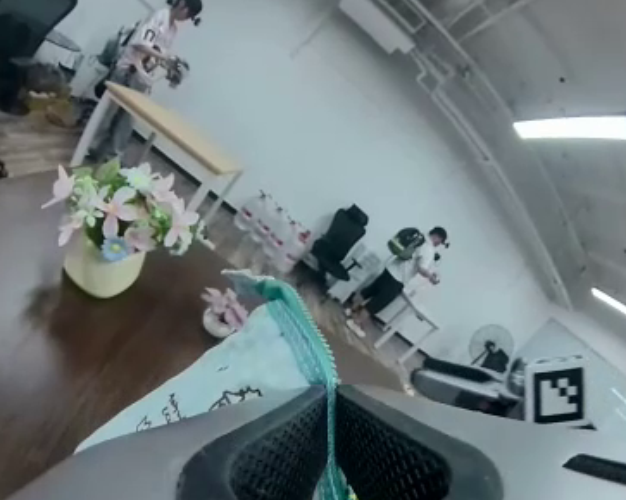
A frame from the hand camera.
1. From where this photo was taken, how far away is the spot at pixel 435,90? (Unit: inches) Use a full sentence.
The depth of the spot at pixel 435,90 is 101.6 inches.
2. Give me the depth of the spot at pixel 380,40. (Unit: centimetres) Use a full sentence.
The depth of the spot at pixel 380,40 is 256.7 centimetres.
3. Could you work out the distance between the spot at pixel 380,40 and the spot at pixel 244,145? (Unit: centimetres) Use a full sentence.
The actual distance between the spot at pixel 380,40 and the spot at pixel 244,145 is close to 208.8 centimetres.
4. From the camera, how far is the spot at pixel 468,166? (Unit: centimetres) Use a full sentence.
The depth of the spot at pixel 468,166 is 332.6 centimetres.
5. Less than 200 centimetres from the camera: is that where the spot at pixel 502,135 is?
No.
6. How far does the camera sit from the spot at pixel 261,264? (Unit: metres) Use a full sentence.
The spot at pixel 261,264 has a depth from the camera of 2.783 metres.
